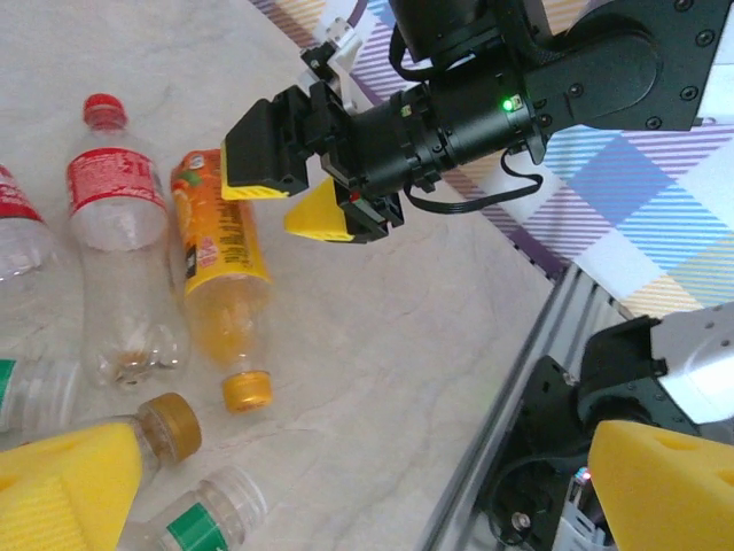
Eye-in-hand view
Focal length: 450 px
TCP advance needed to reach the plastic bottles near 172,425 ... 0.120 meters
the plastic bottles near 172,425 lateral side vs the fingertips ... left
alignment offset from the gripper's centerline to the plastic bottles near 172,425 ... left by 0.105 meters, down by 0.111 meters
